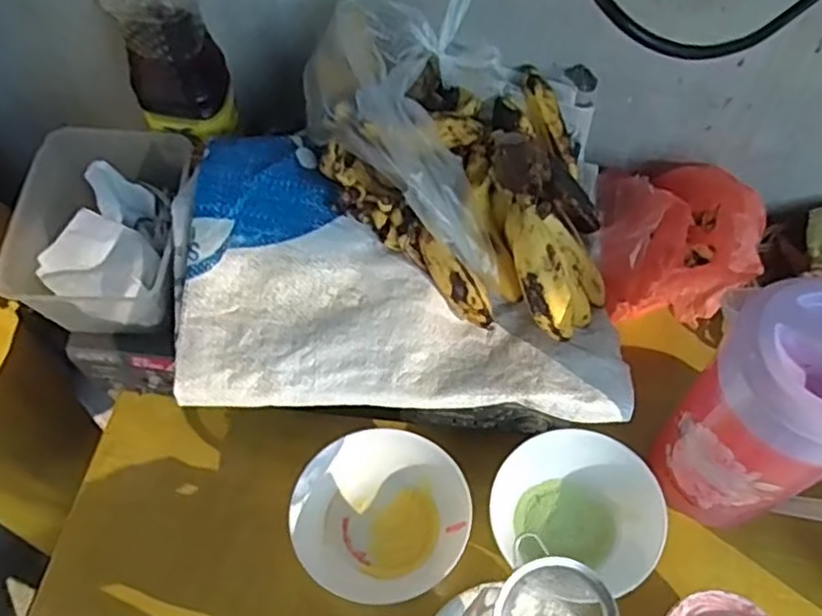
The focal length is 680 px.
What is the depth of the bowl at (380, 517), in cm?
58.0
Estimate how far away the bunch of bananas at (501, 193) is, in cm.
53.8
